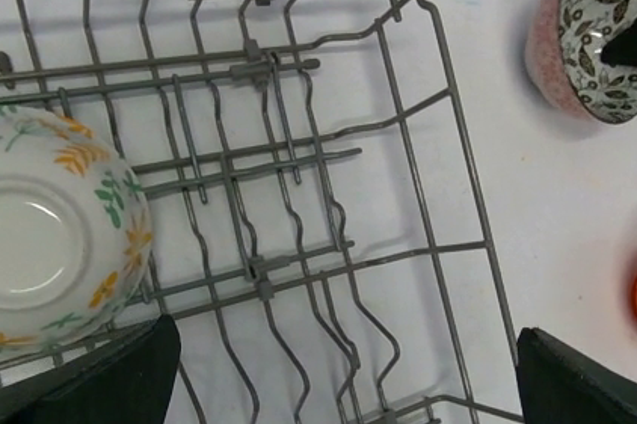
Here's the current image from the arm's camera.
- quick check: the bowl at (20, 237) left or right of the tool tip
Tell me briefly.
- Left.
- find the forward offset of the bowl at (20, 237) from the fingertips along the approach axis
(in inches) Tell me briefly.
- Something like 3.2in.
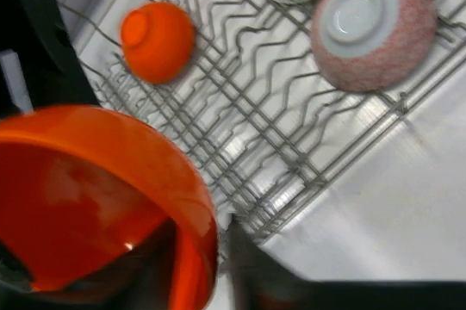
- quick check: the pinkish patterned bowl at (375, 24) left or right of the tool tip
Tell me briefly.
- Right.
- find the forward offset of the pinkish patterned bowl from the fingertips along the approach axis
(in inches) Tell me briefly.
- Something like 8.1in.
